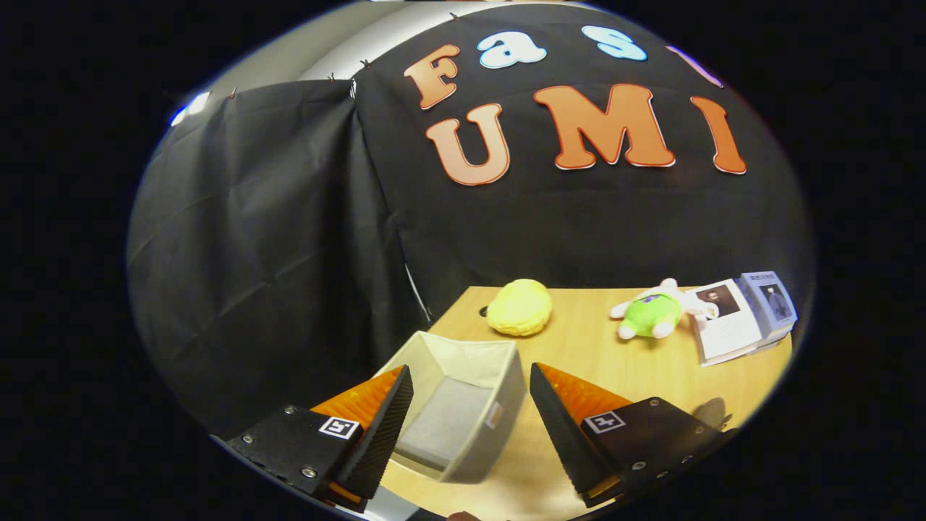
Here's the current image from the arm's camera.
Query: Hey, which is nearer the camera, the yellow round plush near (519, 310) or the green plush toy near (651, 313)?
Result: Closer: the green plush toy
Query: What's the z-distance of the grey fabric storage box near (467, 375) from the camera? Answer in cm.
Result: Approximately 40.5 cm.
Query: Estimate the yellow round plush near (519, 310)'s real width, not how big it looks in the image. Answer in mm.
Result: It's about 147 mm across.
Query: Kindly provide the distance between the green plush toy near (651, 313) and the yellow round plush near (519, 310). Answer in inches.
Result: It's about 11.2 in.
